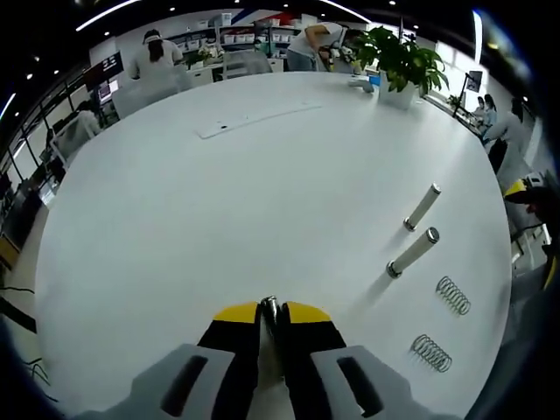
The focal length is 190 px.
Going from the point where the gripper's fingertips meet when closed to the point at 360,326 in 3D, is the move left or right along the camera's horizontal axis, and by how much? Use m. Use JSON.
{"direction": "right", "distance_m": 0.060}

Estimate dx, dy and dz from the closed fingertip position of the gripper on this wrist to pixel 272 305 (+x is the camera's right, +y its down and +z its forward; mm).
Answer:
(-6, 1, 1)

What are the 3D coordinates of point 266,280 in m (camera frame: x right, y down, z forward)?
(-0.007, 0.048, 0.137)

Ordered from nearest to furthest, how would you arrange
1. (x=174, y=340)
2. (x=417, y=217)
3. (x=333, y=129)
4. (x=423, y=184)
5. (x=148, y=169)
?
(x=174, y=340), (x=417, y=217), (x=423, y=184), (x=148, y=169), (x=333, y=129)

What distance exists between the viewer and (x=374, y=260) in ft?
0.475

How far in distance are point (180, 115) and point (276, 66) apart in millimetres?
2760

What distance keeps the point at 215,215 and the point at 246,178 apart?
5.9cm

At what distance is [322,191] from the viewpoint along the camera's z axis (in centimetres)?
19.7

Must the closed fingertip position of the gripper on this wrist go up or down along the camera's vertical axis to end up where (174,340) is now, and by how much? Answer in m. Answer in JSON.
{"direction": "down", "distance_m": 0.034}

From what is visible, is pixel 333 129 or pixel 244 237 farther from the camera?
pixel 333 129

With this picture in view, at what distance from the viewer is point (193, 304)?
0.402ft

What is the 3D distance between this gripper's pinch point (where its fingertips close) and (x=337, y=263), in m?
0.059

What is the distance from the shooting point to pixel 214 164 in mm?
229

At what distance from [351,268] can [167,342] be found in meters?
0.161

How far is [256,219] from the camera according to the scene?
17.3 cm

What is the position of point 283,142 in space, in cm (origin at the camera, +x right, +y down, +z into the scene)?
(1.1, -11.4, 26.3)

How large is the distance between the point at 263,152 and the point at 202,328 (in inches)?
8.64

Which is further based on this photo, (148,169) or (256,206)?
(148,169)

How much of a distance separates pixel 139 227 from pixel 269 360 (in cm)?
18.3

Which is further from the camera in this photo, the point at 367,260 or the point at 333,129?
the point at 333,129

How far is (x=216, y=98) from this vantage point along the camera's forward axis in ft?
1.493

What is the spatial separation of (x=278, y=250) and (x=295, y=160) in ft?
0.429

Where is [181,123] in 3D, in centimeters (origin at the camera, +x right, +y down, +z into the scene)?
(-21.3, -21.3, 34.1)

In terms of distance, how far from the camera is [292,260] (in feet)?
0.484

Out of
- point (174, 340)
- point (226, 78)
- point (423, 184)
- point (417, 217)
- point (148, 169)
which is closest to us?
point (174, 340)

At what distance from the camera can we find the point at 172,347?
0.098 meters

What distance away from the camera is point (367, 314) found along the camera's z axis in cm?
11.6
